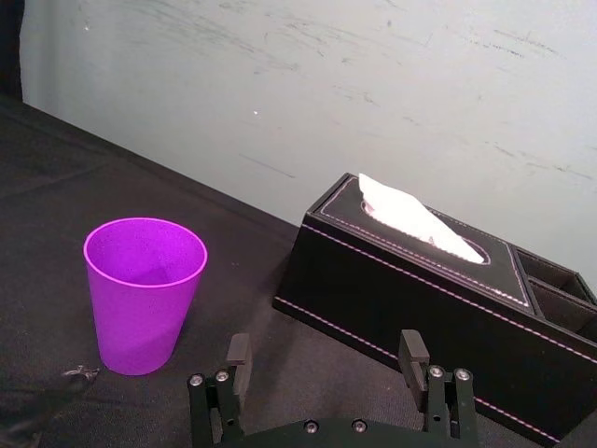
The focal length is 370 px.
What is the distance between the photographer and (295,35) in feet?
1.998

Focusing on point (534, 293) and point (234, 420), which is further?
point (534, 293)

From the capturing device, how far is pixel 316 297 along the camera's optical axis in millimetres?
293

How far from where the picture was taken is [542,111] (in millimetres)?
532

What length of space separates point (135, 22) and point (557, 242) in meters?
0.852

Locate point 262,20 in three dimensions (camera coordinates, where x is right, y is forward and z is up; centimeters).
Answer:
(-6.7, 61.7, 35.5)

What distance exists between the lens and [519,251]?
34.4 cm

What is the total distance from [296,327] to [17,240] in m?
0.234

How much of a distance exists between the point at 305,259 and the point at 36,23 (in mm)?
874

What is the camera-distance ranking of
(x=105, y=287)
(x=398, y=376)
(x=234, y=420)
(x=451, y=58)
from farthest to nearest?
(x=451, y=58) > (x=398, y=376) > (x=105, y=287) > (x=234, y=420)

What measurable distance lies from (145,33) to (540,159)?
2.401 feet

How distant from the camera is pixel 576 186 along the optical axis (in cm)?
55.4

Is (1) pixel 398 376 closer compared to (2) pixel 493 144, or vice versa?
(1) pixel 398 376

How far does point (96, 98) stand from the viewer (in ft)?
2.597

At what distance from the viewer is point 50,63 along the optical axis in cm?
79.7

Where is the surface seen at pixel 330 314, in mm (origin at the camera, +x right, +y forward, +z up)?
(23, 295, -68)

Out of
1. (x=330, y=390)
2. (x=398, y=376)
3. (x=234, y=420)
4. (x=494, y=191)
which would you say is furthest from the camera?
(x=494, y=191)

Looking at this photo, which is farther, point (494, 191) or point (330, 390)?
point (494, 191)

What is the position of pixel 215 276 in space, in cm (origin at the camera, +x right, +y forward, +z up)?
(-7.6, 32.5, -4.1)

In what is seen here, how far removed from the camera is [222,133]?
2.370 ft

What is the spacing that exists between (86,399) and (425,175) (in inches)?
22.29

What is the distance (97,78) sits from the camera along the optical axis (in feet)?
2.536

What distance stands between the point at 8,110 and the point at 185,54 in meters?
0.319
